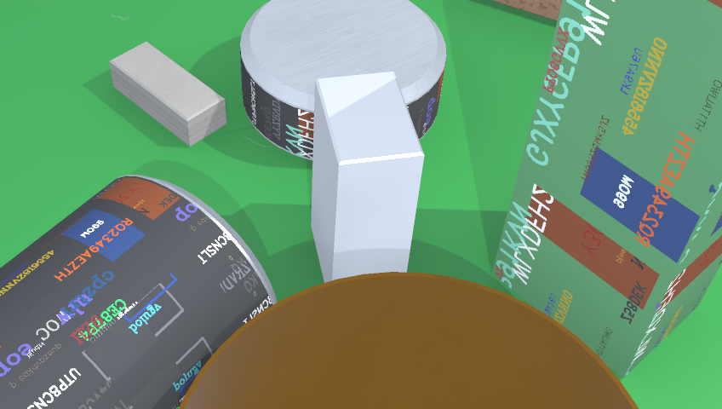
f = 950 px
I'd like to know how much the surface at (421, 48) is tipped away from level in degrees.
around 0°
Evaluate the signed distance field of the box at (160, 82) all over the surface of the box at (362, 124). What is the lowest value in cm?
around 6 centimeters
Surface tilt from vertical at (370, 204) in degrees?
around 0°
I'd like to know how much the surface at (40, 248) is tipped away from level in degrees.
around 32°
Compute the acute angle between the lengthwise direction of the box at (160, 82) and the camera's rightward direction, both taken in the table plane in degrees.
around 43°
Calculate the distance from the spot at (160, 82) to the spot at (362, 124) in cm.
around 13 centimeters
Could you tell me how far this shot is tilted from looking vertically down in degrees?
around 42°
